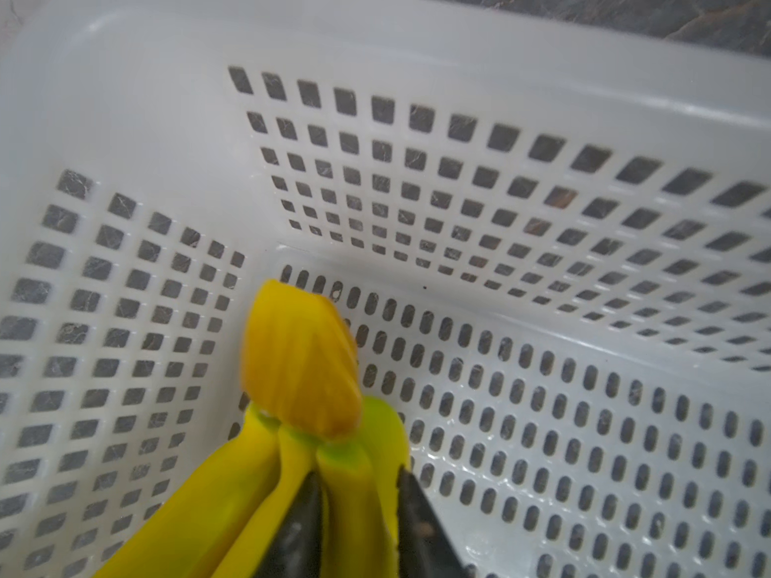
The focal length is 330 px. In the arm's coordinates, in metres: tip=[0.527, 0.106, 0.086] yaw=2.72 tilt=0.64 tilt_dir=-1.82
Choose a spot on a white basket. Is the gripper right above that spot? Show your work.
White basket: pixel (564, 207)
Where the gripper would land: (365, 487)
Gap right in the picture ≈ 0.055 m
Gap up in the picture ≈ 0.073 m
Picture right, in the arm's axes = (cos(yaw), sin(yaw)) = (cos(2.72), sin(2.72)) = (-0.912, 0.409)
Picture up, in the arm's axes = (-sin(yaw), cos(yaw)) = (-0.409, -0.912)
Move = gap right * picture right + gap up * picture up = 0.055 * (-0.912, 0.409) + 0.073 * (-0.409, -0.912) = (-0.080, -0.044) m
Target = tip + move = (0.527, 0.106) + (-0.080, -0.044) = (0.447, 0.062) m
Distance to move = sqrt((-0.080)^2 + (-0.044)^2) = 0.091 m
Lined up (within 0.02 m)? 0.091 >= 0.02, so no
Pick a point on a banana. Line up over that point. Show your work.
Banana: pixel (280, 504)
Where the gripper would land: (365, 487)
Gap right in the picture ≈ -0.020 m
Gap up in the picture ≈ 0.001 m
Picture right, in the arm's axes = (cos(yaw), sin(yaw)) = (cos(2.72), sin(2.72)) = (-0.912, 0.409)
Picture up, in the arm's axes = (-sin(yaw), cos(yaw)) = (-0.409, -0.912)
Move = gap right * picture right + gap up * picture up = -0.020 * (-0.912, 0.409) + 0.001 * (-0.409, -0.912) = (0.018, -0.009) m
Target = tip + move = (0.527, 0.106) + (0.018, -0.009) = (0.545, 0.097) m
Distance to move = sqrt(0.018^2 + (-0.009)^2) = 0.02012 m
Lined up to begin with (within 0.02 m)? 0.02012 >= 0.02, so no
